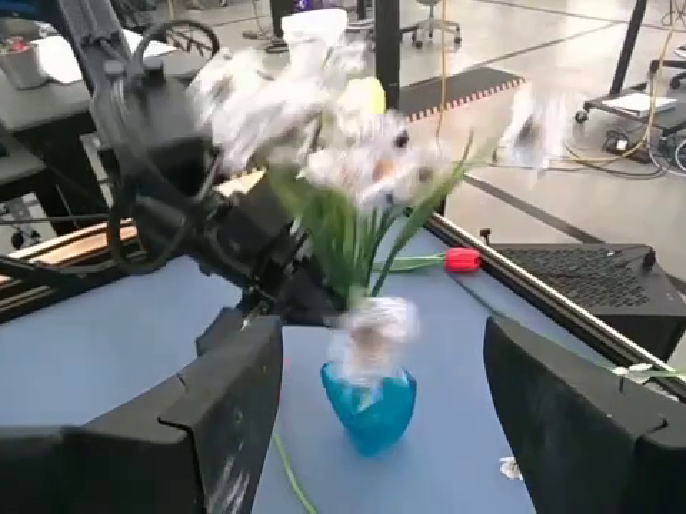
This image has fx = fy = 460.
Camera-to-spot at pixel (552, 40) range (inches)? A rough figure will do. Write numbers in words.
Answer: One hundred sixty-seven inches.
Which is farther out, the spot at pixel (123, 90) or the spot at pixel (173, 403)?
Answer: The spot at pixel (123, 90).
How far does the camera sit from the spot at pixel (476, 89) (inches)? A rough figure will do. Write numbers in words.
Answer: One hundred thirty-nine inches.
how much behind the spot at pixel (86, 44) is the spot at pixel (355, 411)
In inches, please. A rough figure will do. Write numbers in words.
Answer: Four inches.
